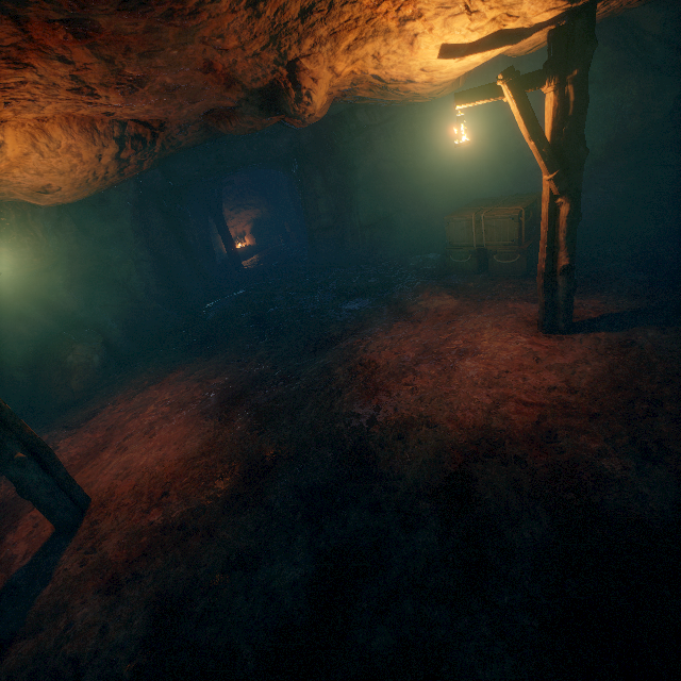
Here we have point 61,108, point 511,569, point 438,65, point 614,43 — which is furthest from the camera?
point 614,43

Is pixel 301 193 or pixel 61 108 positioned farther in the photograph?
pixel 301 193

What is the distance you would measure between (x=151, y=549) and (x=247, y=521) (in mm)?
1328

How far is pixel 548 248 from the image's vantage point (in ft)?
18.9

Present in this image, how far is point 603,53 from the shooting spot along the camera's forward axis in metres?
7.97

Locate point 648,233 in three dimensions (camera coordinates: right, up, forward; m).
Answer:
(8.14, 2.83, 9.00)

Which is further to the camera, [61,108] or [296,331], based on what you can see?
[296,331]

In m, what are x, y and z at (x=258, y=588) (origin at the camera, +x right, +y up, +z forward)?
(-0.89, -2.69, 3.68)

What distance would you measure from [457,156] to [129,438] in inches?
519

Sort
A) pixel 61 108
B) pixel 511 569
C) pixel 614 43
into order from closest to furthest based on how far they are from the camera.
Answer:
1. pixel 511 569
2. pixel 61 108
3. pixel 614 43

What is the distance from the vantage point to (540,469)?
165 inches

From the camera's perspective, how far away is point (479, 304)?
8195mm

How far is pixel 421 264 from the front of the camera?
11.8 meters

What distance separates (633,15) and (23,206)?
1401 cm

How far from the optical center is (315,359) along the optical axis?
25.4 ft

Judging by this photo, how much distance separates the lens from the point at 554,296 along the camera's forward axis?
615 centimetres

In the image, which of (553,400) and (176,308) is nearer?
(553,400)

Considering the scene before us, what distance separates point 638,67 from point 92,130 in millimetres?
11453

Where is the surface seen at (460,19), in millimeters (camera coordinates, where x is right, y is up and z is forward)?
(1388, 3721, 3949)

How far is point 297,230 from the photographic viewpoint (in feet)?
70.2

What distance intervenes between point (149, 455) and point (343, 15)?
7124 millimetres

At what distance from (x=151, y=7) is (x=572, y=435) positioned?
6516 millimetres

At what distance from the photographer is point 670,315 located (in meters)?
6.04
